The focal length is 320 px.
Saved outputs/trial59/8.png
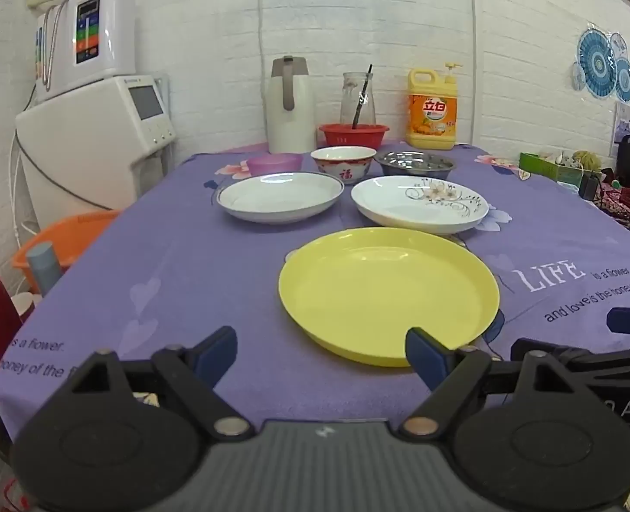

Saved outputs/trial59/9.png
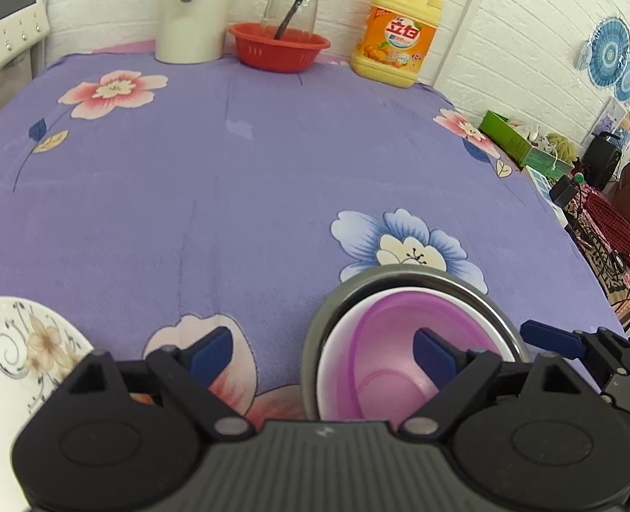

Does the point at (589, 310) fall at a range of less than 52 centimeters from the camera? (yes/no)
yes
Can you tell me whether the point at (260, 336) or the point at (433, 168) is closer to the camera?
the point at (260, 336)
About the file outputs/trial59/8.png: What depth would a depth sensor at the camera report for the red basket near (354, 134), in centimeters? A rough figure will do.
about 74 centimeters
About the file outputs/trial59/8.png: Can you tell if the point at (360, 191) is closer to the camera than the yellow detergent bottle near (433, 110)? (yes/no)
yes
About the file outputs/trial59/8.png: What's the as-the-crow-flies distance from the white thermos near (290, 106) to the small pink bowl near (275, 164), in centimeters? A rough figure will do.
about 27 centimeters
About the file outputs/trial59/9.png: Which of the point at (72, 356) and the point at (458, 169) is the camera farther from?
the point at (458, 169)
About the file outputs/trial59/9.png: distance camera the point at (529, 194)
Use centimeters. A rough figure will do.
about 41 centimeters
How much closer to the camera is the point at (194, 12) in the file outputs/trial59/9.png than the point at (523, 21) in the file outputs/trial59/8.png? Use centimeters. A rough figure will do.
34 centimeters
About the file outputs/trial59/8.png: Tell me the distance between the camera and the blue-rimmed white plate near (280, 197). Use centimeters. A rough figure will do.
about 46 centimeters
